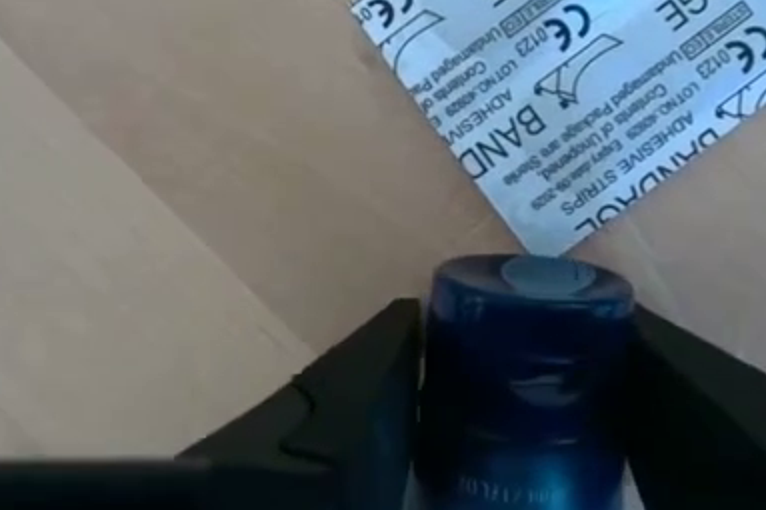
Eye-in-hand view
For a person standing where the camera is and facing the same way, which hand, right or left, is farther from the short dark blue tube at (521, 443)?
left
If a reach ended at the short dark blue tube at (521, 443) instead of the white bandage sachet at (663, 25), which way must the arm go to fix it, left or right?
right
If the centre marker had to be moved to sit on the white bandage sachet at (663, 25), should the marker go left or right?
right
